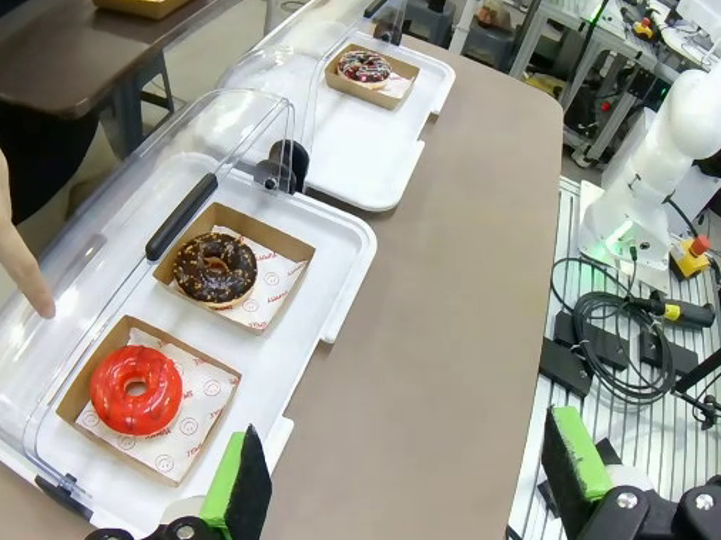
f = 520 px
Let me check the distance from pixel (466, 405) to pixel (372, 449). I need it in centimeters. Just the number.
12.3
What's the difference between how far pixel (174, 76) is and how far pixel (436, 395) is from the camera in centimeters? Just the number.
166.0
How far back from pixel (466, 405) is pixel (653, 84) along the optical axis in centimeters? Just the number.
152.2
